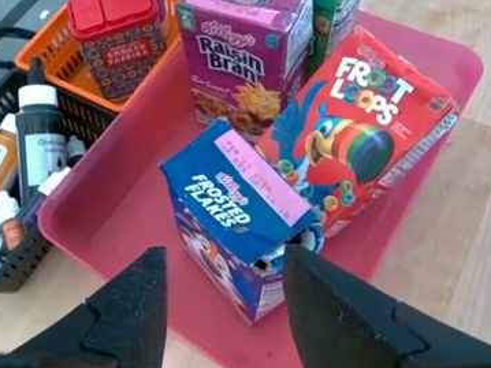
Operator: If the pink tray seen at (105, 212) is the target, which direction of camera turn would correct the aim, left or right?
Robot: left
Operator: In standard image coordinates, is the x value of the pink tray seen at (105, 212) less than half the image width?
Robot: yes
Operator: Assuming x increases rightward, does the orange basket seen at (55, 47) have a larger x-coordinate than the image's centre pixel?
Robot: no
